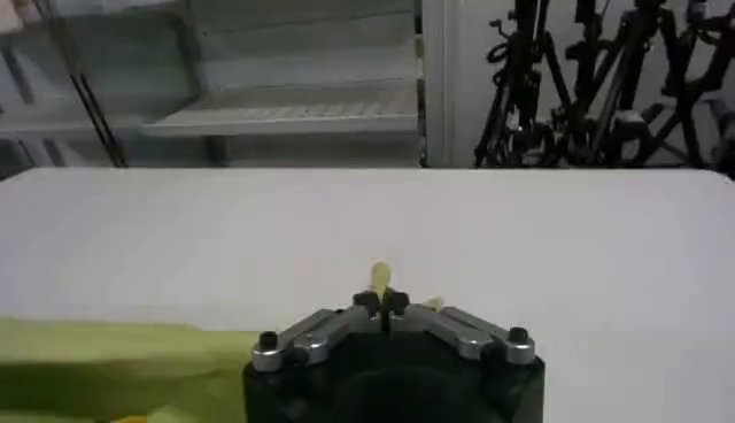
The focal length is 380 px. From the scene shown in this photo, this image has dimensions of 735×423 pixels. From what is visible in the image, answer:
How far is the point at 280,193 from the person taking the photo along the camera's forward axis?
1.800ft

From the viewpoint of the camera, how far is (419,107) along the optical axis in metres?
0.848

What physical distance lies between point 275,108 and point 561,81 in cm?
82.7

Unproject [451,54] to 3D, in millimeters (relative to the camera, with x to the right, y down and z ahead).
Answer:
(275, -565, 1305)

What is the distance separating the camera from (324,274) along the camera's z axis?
38.4 cm

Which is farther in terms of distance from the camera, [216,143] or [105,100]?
[216,143]

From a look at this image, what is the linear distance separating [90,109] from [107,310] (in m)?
1.003

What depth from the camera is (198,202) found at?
1.832 feet

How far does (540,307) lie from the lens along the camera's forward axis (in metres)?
0.315

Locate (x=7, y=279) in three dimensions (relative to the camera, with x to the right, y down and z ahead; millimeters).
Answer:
(-429, 72, 444)

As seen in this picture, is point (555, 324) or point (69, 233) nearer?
point (555, 324)

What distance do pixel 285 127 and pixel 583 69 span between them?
79.5cm

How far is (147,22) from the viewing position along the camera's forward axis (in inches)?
48.85

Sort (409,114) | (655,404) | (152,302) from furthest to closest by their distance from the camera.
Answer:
(409,114)
(152,302)
(655,404)

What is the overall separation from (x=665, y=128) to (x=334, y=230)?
1215 millimetres

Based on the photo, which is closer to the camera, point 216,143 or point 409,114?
point 409,114

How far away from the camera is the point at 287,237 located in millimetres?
450

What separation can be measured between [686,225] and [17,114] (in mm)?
2223

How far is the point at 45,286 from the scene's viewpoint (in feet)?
1.381

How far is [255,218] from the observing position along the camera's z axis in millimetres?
495

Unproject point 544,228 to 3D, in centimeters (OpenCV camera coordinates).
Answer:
(18.6, 1.0, 40.8)

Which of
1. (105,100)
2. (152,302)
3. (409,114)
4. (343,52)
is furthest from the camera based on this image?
(343,52)

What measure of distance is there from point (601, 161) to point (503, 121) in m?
0.303
